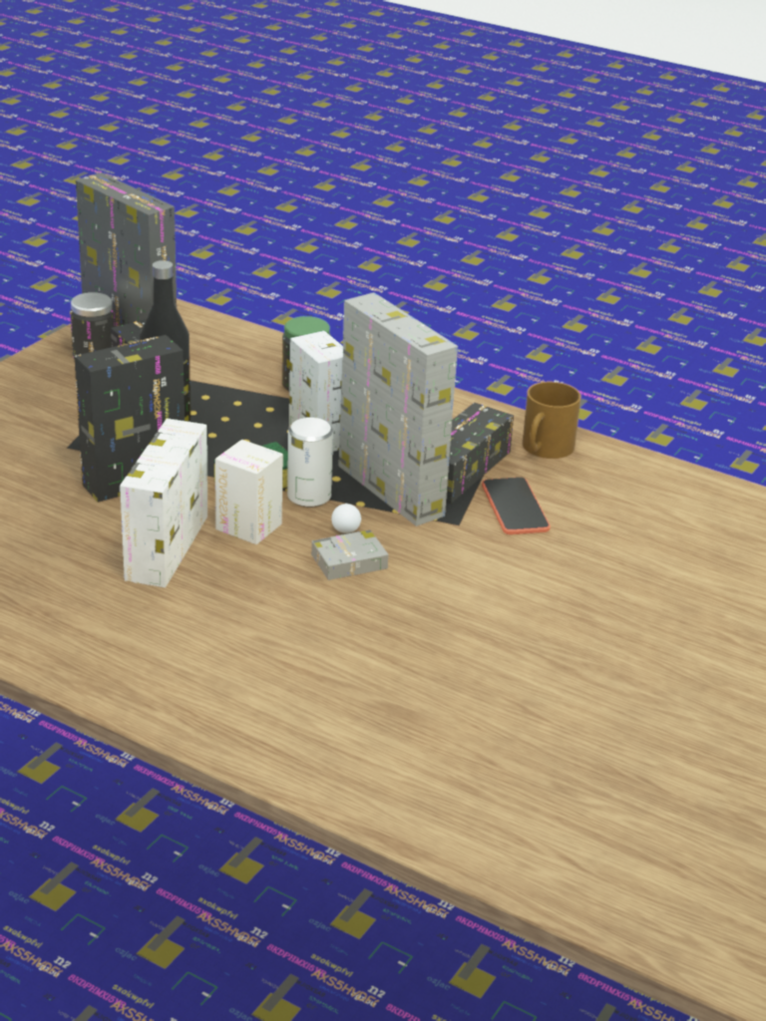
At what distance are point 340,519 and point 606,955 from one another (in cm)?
85.3

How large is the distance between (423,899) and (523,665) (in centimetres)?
80.5

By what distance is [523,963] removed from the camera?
109.00 inches

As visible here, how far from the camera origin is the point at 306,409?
265.3cm

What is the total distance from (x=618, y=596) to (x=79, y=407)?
83.3cm

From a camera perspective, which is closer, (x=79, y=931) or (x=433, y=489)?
(x=433, y=489)

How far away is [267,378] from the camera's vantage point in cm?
287.8

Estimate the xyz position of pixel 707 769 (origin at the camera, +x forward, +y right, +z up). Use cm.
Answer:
(207.0, 39.9, -31.8)

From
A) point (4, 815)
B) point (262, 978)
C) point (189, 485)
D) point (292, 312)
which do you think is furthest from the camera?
point (292, 312)

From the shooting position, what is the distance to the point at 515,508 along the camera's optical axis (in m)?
2.545

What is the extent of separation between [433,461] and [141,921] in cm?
96.2

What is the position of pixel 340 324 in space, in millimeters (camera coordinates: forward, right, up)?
(4740, -119, 524)

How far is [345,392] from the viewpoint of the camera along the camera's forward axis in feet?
8.397

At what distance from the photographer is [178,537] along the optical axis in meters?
2.366

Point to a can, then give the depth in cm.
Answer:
(309, 462), 248.8 cm

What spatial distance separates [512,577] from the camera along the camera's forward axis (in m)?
2.402

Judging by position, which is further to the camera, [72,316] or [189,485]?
[72,316]

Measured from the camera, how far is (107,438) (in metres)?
2.473

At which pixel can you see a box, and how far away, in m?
(349, 554), 2.387 m
